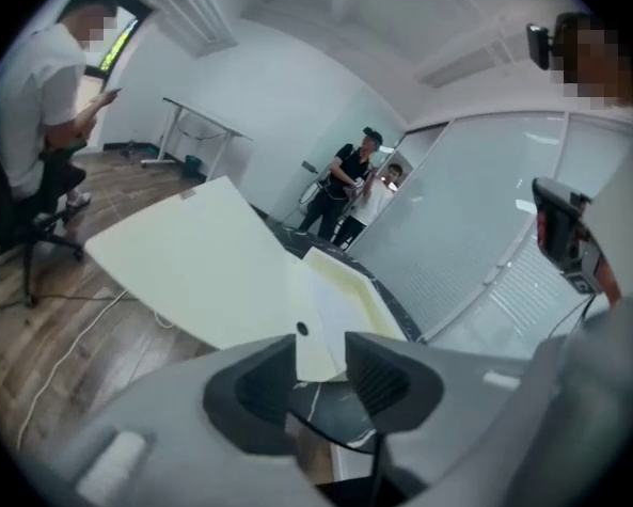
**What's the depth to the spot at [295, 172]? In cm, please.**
203.1 centimetres

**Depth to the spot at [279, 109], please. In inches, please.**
64.3 inches

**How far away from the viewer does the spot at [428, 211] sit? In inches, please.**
37.7 inches

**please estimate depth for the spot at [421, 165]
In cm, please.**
123.6 centimetres

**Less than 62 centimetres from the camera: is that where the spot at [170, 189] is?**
no

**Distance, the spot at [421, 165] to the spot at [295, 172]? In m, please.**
1.511 metres

